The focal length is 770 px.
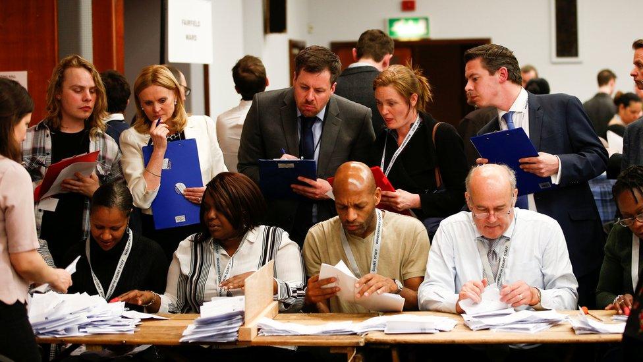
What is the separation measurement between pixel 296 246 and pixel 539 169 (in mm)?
1185

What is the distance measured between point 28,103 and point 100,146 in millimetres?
1349

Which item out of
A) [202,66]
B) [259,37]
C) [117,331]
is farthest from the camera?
[259,37]

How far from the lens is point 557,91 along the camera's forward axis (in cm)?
1162

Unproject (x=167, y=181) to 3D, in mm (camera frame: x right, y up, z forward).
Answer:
(-801, -3, 4016)

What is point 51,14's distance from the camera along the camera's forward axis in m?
5.32

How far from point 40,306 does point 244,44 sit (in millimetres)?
6232

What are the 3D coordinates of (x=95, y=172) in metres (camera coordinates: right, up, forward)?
(-1.18, 0.04, 4.04)

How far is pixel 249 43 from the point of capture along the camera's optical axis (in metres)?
9.01

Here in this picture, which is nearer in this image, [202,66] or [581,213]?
[581,213]

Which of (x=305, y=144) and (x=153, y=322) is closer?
(x=153, y=322)

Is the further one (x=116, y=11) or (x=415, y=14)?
(x=415, y=14)

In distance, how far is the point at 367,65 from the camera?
15.8ft

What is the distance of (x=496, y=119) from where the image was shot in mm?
4004

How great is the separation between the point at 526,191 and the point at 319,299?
120 centimetres

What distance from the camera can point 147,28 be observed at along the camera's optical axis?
7355 millimetres

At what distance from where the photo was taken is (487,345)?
3061mm

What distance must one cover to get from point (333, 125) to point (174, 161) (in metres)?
0.85

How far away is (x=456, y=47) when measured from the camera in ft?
41.0

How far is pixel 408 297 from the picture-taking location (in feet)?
11.1

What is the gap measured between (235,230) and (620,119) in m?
5.81

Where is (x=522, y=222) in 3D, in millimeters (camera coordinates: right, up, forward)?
(873, -181, 3357)

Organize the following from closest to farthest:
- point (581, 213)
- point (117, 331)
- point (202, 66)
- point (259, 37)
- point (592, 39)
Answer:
1. point (117, 331)
2. point (581, 213)
3. point (202, 66)
4. point (259, 37)
5. point (592, 39)
